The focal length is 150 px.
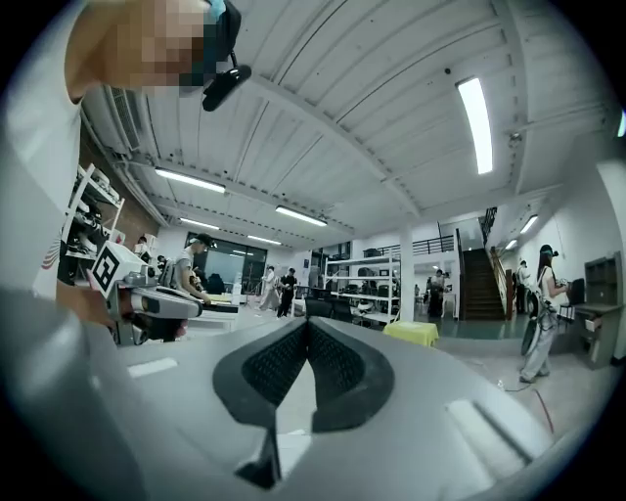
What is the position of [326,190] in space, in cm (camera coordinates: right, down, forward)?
(26.3, -108.4, 268.0)

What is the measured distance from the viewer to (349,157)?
186.4 centimetres

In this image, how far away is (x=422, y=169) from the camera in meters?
1.815

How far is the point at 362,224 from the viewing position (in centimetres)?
399.5

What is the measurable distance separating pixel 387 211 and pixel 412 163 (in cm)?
150.9

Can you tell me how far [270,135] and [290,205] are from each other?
68.42 inches

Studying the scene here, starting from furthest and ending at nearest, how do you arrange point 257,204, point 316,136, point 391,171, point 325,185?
1. point 257,204
2. point 325,185
3. point 391,171
4. point 316,136

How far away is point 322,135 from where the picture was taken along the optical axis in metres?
1.572

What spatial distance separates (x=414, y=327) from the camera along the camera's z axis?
1758mm

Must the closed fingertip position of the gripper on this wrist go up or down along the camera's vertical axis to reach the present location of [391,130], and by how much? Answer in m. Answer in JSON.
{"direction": "up", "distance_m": 1.430}

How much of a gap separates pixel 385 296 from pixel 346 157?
275.3cm

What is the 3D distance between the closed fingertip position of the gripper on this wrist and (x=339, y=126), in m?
1.953

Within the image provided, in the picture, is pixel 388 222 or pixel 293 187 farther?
pixel 388 222

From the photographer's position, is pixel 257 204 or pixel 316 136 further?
pixel 257 204

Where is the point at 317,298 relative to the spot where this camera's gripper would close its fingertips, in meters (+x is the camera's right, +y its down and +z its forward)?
(0.095, 0.827, 2.354)

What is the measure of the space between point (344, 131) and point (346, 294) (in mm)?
3302

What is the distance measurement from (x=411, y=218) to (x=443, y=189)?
1.057 meters

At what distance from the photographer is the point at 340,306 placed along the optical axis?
2.662 metres

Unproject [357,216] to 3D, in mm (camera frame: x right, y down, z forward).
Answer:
(1134, -778, 3581)

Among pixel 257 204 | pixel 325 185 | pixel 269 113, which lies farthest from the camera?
pixel 257 204

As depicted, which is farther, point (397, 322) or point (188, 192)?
point (188, 192)

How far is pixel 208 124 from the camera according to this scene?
132.7 cm

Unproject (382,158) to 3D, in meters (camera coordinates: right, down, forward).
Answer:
(0.993, -1.262, 1.781)

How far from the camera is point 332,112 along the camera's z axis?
49.33 inches

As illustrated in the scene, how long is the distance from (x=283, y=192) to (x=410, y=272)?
10.416ft

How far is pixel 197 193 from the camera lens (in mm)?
2959

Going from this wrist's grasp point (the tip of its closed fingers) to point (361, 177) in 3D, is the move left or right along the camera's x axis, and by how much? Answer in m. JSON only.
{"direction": "right", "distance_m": 0.817}
